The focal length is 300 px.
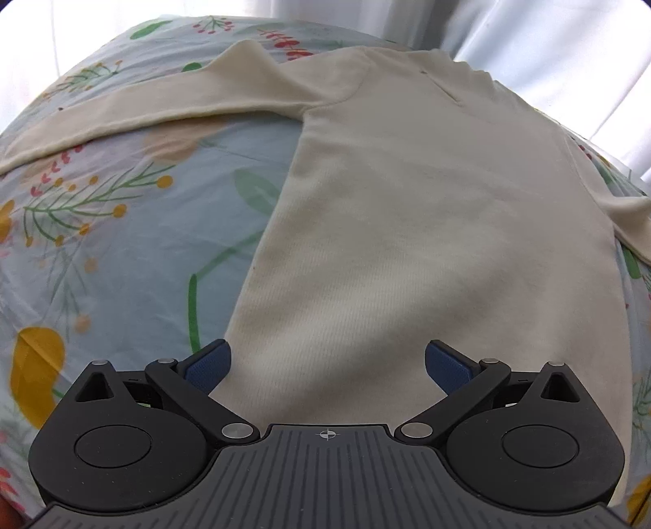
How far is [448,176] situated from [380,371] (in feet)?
0.572

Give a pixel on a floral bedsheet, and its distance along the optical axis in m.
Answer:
(101, 252), 0.175 m

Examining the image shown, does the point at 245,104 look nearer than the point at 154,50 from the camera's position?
Yes

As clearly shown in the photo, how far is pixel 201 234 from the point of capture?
0.633 ft

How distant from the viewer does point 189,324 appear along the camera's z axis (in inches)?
6.54

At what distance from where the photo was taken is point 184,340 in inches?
6.35

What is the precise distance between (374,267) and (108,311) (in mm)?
176

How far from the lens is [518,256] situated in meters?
0.210

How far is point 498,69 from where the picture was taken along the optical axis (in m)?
0.389

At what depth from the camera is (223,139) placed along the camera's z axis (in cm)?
23.6

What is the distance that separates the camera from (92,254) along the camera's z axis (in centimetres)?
17.4

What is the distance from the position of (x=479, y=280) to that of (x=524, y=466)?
0.553ft

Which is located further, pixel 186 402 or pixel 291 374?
pixel 291 374

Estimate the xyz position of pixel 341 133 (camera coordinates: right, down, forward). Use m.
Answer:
(0.013, -0.115, 0.241)

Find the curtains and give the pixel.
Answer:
(549, 37)

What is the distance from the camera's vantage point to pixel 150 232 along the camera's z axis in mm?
188

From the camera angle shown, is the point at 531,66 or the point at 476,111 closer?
the point at 476,111

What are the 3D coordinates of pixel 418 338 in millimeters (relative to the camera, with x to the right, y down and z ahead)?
(54, 41, 170)

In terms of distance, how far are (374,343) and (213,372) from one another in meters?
0.088
